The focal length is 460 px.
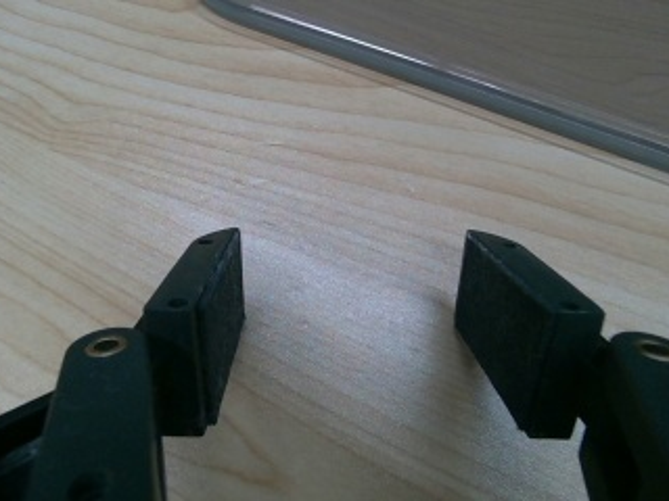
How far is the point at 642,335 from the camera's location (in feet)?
0.229

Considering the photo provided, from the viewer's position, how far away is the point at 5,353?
0.327 ft

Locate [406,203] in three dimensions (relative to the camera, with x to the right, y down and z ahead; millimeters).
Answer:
(19, -13, 124)

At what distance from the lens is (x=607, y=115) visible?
5.53 inches

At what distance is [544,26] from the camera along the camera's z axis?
0.161 metres

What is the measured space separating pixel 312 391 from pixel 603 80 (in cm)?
13.4

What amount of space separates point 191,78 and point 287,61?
0.105 feet

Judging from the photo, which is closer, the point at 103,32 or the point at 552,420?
the point at 552,420

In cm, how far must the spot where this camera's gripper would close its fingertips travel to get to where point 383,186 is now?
3.1

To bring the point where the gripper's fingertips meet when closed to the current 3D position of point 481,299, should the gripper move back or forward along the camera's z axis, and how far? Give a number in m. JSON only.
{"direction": "back", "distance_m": 0.026}

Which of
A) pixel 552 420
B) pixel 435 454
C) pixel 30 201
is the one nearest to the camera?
pixel 552 420

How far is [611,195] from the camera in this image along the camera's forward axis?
12.8 cm

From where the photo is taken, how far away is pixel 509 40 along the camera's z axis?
15.7cm

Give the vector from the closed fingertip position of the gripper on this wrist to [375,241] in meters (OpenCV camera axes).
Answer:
(0.007, -0.011, 0.005)

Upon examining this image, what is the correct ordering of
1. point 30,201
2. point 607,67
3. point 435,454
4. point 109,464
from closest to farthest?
point 109,464 → point 435,454 → point 30,201 → point 607,67

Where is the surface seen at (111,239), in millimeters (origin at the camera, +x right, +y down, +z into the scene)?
(-58, -3, 115)

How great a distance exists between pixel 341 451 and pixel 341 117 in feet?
0.308

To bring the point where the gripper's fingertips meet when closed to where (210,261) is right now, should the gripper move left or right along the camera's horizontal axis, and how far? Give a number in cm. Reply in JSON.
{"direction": "left", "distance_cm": 2.6}

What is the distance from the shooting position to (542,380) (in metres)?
0.071

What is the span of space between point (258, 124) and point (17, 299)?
0.080 metres

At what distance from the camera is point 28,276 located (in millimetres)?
109

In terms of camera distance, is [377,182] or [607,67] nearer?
[377,182]

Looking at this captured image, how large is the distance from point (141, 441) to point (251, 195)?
8.3cm

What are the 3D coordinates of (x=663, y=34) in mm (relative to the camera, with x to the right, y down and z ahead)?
(113, -75, 161)

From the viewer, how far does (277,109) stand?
0.140m

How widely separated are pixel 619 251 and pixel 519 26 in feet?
0.294

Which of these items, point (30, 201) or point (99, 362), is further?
point (30, 201)
